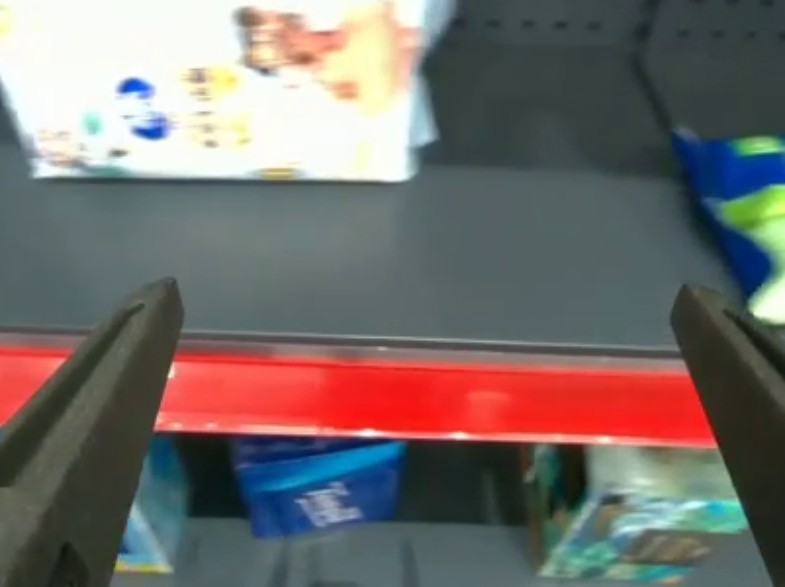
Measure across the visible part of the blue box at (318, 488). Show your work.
Actual size ≈ 14.9 cm
Edges: (241, 488), (398, 488)
Size in the image = 398 - 241 = 157 px
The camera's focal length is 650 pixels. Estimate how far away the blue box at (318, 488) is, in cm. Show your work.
Distance = focal length · actual size / size in the image = 650 · 14.9 / 157 = 61.7 cm
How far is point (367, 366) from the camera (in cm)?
29.5
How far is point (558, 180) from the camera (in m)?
0.386
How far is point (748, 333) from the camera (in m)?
0.109
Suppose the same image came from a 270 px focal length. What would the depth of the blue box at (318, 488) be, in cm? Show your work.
Distance = focal length · actual size / size in the image = 270 · 14.9 / 157 = 25.6 cm
